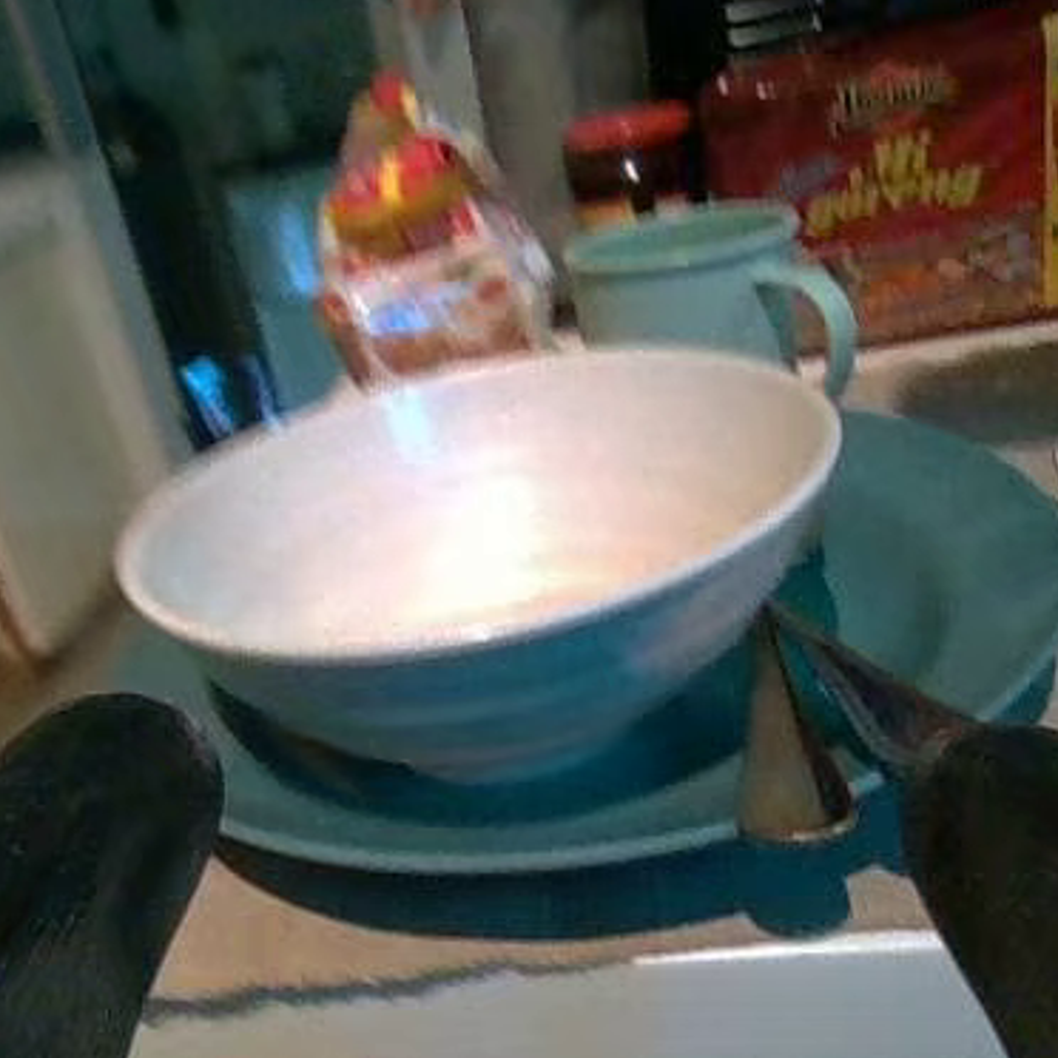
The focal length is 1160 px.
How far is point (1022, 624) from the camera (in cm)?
23.7
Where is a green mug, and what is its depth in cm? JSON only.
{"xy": [703, 285], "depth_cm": 38.1}
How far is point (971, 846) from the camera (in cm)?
9.1
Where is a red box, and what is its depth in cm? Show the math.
Location: (948, 140)
Edges: (931, 23), (991, 321)
Size in the image = √((991 - 931)² + (321 - 23)²) = 304 px
Real size ≈ 12.1 cm
Distance = focal length × real size / size in the image = 1160 × 12.1 / 304 = 46.2 cm
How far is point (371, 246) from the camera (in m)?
0.51
